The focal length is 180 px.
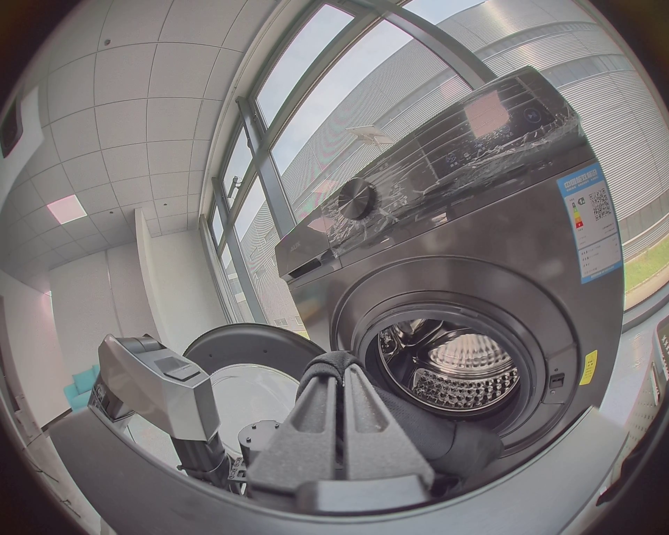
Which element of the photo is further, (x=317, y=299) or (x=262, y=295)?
(x=262, y=295)

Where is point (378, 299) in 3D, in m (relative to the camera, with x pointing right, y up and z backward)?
(0.070, -0.051, -0.286)

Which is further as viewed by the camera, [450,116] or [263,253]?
[263,253]

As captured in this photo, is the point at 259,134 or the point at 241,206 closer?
the point at 259,134

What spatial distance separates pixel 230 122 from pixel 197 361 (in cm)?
257.2

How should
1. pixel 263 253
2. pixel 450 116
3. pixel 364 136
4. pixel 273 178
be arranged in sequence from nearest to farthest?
pixel 450 116
pixel 364 136
pixel 273 178
pixel 263 253

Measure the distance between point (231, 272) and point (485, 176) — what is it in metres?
3.43

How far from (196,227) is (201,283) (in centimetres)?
120.4

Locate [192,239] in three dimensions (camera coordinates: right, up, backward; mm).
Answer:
(-2885, 575, -3047)

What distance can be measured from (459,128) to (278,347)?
1.475ft

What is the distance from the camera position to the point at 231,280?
2999 mm

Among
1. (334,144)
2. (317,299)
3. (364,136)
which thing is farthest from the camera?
(334,144)

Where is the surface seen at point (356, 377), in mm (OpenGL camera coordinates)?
(10, -49, -73)

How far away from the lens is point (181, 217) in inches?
108.52

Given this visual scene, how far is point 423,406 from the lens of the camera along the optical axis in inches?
13.32

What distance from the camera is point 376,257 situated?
0.841ft

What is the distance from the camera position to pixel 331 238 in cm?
29.6

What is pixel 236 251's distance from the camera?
241.4 cm

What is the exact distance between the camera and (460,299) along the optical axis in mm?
200

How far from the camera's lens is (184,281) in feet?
9.06

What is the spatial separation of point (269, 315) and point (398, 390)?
7.066 ft

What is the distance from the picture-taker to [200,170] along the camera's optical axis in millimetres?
2114

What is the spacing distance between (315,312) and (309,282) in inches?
2.82
